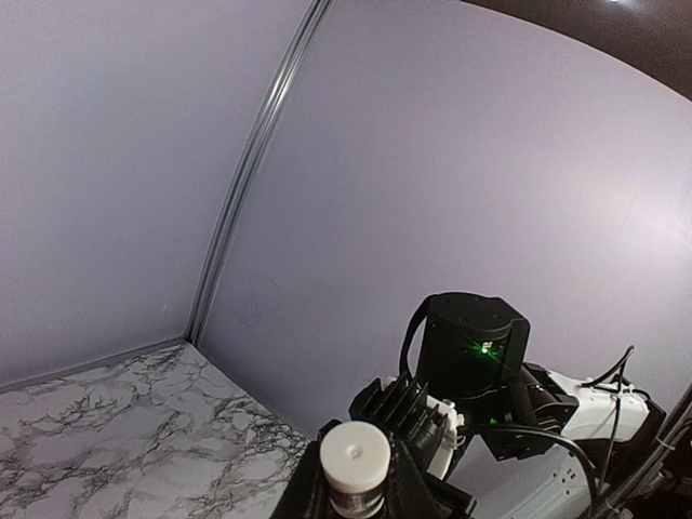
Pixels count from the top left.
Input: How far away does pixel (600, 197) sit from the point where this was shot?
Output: 50.8 centimeters
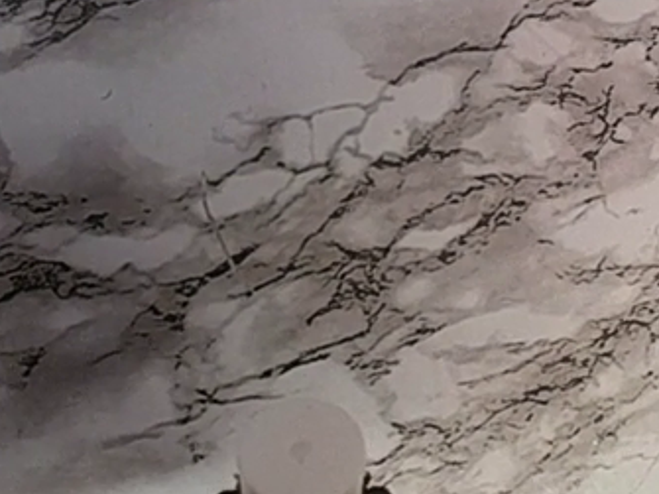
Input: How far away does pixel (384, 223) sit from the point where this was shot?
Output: 16.3 centimeters
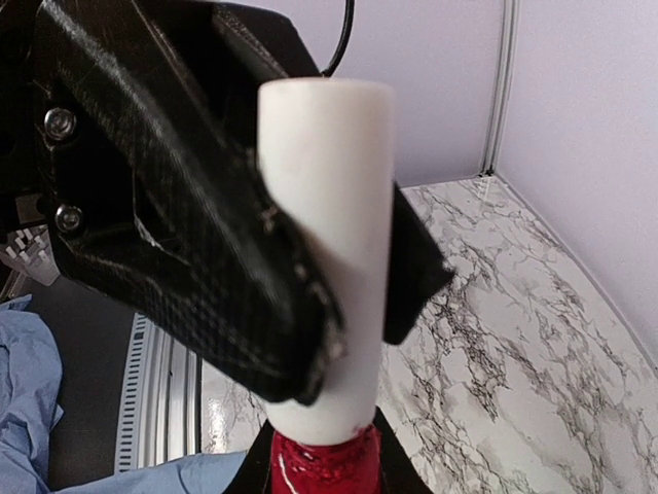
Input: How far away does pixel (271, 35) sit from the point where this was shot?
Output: 7.2 centimeters
